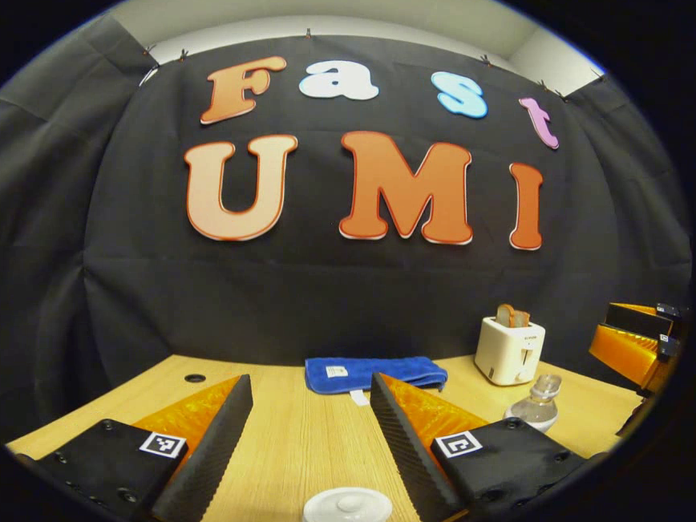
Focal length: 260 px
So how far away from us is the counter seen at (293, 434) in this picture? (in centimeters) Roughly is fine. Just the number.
33

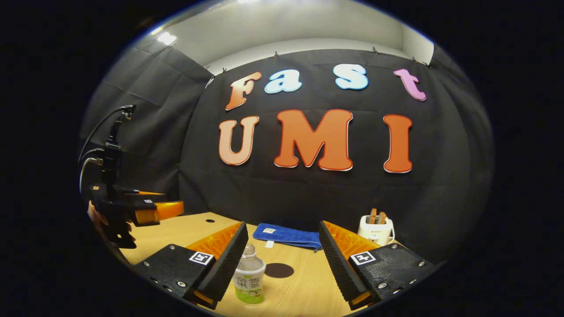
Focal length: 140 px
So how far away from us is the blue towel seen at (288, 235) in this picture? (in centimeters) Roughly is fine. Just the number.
43

